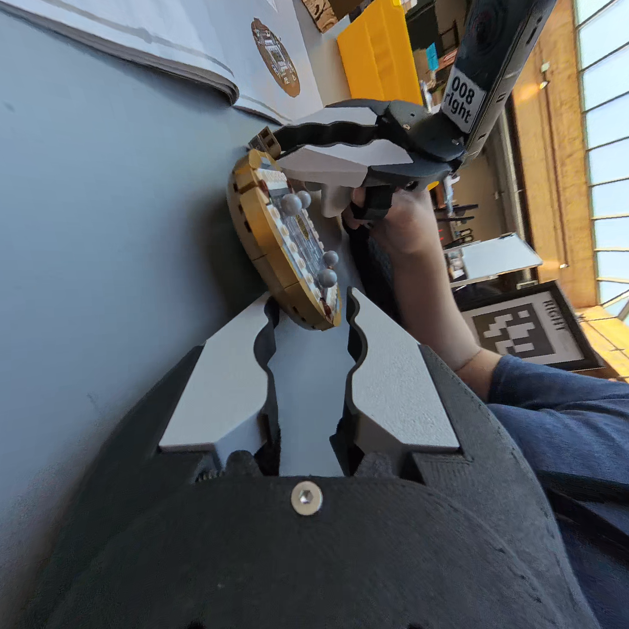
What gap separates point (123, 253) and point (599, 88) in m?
7.536

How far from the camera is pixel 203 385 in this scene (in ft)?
0.258

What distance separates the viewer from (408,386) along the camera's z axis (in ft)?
0.254

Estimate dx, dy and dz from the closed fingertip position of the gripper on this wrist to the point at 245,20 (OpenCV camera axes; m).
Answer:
(-0.049, -0.199, 0.038)

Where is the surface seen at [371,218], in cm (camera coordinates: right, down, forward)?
(4.7, -7.9, 21.6)

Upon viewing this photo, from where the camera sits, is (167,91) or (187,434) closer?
(187,434)

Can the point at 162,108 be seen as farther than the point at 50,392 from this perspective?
Yes

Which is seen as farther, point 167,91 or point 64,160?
point 167,91

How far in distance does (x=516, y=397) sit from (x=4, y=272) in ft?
1.372

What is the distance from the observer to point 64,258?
0.258ft

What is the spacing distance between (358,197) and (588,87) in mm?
7517

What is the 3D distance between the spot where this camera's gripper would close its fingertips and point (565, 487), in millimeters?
229

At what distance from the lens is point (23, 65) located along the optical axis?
0.257ft

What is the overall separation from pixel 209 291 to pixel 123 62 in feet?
0.314

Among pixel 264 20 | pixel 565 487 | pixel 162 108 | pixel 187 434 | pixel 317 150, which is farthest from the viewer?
pixel 264 20

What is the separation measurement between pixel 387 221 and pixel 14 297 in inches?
9.22

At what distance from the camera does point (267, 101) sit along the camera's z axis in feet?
0.648

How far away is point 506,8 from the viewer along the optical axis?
150 mm

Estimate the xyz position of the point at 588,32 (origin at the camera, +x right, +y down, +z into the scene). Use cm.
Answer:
(451.1, -463.5, 433.9)

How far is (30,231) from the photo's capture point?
7.3 centimetres

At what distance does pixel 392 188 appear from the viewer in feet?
0.656

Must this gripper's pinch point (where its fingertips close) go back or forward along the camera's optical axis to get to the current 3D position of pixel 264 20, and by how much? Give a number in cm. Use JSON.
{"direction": "forward", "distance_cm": 6.6}

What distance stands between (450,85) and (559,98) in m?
7.317

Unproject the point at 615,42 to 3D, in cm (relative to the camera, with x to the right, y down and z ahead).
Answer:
(464.3, -420.3, 407.2)

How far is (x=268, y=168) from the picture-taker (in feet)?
0.422

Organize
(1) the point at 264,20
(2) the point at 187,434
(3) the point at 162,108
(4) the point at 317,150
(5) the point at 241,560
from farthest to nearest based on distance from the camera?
1. (1) the point at 264,20
2. (4) the point at 317,150
3. (3) the point at 162,108
4. (2) the point at 187,434
5. (5) the point at 241,560

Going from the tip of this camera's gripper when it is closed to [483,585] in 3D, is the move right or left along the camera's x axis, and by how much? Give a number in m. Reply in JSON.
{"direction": "right", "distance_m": 0.026}
